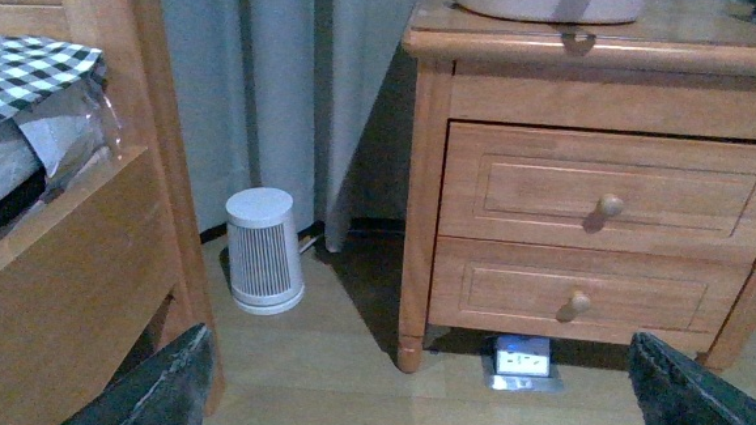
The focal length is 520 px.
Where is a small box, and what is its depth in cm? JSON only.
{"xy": [522, 360], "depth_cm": 78.7}
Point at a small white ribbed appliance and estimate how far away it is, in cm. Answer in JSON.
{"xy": [266, 249], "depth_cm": 86.2}
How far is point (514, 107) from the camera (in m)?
0.54
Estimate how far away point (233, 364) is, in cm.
81.6
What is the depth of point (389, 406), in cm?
75.4
